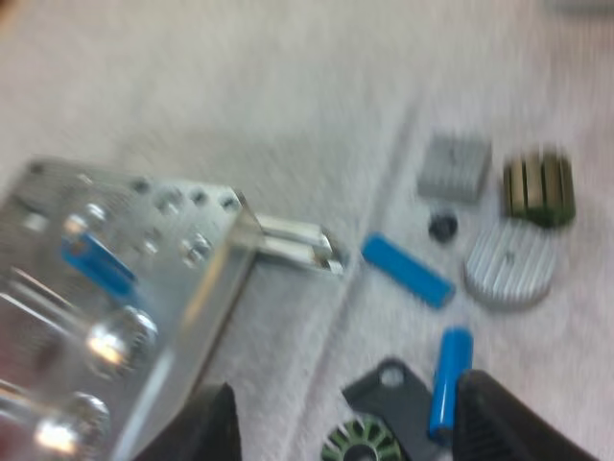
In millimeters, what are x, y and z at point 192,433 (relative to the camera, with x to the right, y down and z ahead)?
(-18, 28, 85)

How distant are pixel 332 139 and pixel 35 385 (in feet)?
0.83

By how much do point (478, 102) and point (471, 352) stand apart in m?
0.19

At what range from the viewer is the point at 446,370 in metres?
0.31

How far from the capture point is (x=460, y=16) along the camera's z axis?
0.47 m

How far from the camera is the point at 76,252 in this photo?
1.014 feet

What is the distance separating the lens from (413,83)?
0.44 m

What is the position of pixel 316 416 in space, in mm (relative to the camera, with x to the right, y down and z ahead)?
(-1, 97, 325)

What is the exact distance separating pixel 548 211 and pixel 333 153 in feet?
0.51

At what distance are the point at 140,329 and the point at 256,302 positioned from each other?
80mm

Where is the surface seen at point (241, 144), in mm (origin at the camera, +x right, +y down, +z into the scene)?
(-59, -74, 446)

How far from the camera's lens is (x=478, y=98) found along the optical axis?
1.387 ft

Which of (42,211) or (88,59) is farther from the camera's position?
(88,59)

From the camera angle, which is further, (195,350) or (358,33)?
(358,33)

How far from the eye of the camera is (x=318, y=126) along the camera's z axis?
44.4 centimetres

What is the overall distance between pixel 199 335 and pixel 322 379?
0.08 meters

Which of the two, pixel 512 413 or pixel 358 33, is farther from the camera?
pixel 358 33

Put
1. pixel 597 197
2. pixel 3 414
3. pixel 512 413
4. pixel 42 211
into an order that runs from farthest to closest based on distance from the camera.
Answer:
pixel 42 211
pixel 597 197
pixel 3 414
pixel 512 413

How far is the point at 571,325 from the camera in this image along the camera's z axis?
1.047 ft

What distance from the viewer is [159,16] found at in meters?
0.55

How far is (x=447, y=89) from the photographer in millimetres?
429

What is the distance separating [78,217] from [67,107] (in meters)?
0.18

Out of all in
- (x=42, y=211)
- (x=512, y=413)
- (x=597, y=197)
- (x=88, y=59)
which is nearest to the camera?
(x=512, y=413)
